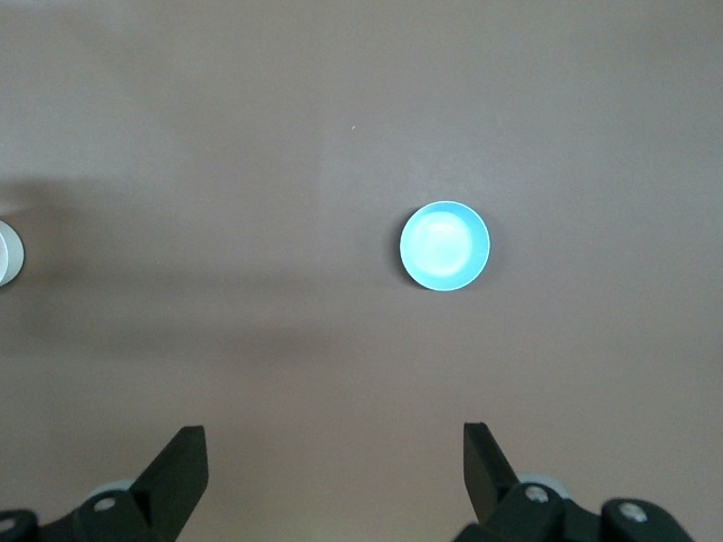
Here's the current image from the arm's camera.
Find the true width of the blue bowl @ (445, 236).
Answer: Something like 5 inches.
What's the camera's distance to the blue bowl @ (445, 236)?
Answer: I'd say 25 inches.
